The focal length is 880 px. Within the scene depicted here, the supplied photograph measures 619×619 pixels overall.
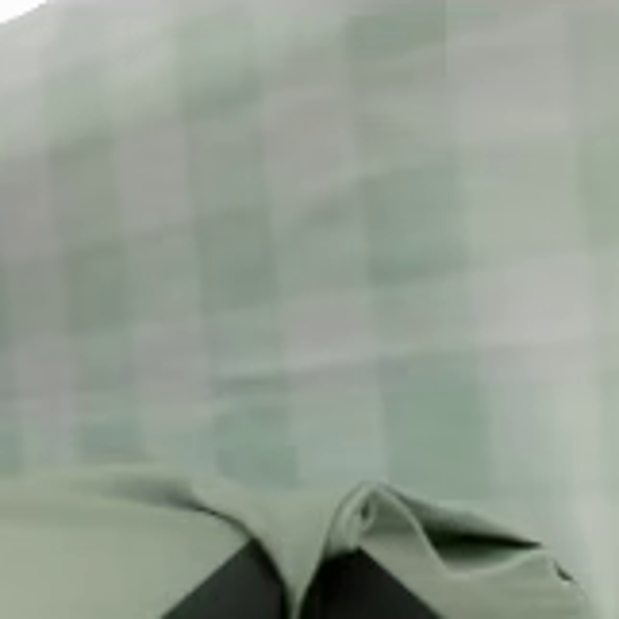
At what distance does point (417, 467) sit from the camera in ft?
1.091

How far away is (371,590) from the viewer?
0.149 metres

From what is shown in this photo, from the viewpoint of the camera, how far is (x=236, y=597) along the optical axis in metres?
0.145

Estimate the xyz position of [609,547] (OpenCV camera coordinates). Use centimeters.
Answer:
(10.2, 8.1, 29.9)

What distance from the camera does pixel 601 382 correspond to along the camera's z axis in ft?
0.984

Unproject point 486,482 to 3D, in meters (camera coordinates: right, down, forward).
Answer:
(0.065, 0.063, 0.320)

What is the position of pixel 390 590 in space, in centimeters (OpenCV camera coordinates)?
(1.4, 4.8, 14.9)

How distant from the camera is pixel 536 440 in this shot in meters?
0.311

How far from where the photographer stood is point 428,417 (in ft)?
1.084

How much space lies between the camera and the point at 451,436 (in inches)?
12.83

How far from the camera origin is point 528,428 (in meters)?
0.312

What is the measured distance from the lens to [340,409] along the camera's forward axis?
1.142ft

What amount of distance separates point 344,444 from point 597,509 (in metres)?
0.098
